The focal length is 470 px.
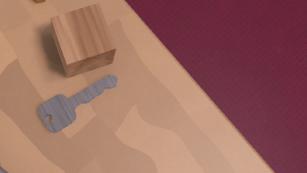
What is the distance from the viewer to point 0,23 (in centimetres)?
28.9

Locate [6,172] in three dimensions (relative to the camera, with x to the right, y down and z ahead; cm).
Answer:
(-8.2, 4.8, 25.8)

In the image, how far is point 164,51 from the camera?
30.2 cm

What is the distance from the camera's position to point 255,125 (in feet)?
3.095

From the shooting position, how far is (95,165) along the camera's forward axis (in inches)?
10.93

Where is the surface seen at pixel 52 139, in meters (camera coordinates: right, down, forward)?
(-0.060, 0.032, 0.277)

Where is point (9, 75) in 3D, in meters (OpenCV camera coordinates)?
(-0.088, -0.006, 0.282)

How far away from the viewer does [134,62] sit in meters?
0.297

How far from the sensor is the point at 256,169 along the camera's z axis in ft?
0.962

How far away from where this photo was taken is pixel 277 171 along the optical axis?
0.929 metres

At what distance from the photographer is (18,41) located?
288 mm

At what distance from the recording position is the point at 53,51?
290mm
